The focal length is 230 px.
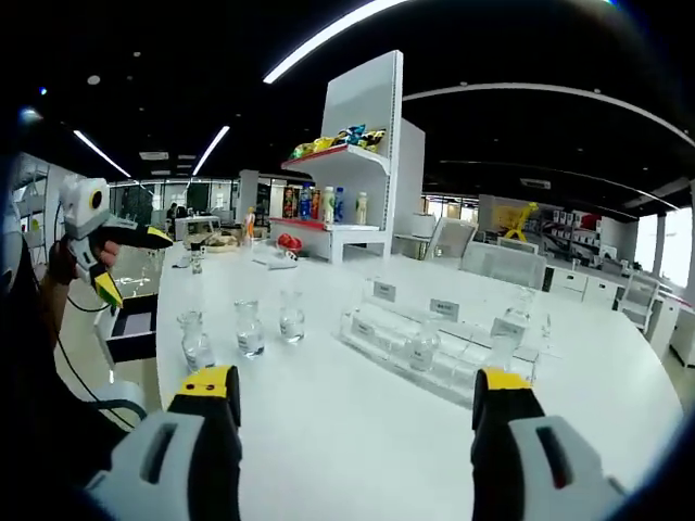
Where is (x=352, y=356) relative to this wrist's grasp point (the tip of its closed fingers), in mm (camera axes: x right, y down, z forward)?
(-18, 104, 235)

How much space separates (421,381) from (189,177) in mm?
7860

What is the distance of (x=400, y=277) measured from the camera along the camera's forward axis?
88.7 centimetres

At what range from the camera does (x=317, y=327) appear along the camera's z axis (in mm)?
453

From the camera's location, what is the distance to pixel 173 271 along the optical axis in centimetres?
65.4

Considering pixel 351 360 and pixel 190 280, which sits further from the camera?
pixel 190 280

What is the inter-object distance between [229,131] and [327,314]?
17.138 ft

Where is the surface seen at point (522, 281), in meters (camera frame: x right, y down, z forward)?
(0.818, 0.098, 0.910)

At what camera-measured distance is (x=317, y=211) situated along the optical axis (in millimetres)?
1201

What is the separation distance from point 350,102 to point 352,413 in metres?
1.655

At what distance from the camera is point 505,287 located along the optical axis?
0.859 metres

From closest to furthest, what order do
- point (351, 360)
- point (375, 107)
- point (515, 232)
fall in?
point (351, 360)
point (375, 107)
point (515, 232)

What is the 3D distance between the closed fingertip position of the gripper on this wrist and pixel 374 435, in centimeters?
16.1

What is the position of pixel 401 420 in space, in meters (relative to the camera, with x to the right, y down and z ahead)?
(0.055, 0.195, 0.228)

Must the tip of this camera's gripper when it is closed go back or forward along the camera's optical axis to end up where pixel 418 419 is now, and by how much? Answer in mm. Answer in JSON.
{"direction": "forward", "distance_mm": 100}

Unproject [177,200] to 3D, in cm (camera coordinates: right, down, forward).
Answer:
(-549.5, -189.2, 526.3)

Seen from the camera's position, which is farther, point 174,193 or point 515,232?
point 174,193

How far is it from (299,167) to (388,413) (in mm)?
1426

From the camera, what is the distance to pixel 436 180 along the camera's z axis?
5.442 meters

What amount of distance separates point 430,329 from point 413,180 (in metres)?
3.398

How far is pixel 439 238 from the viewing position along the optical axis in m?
1.463

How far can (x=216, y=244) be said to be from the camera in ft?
3.376

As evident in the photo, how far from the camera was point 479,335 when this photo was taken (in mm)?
287

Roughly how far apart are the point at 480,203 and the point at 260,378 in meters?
6.537

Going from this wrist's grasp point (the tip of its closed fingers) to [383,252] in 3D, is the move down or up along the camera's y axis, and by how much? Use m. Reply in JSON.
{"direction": "up", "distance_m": 0.107}

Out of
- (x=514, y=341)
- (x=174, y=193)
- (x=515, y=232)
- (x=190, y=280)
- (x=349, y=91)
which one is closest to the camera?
(x=514, y=341)

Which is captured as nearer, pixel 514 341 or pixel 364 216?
pixel 514 341
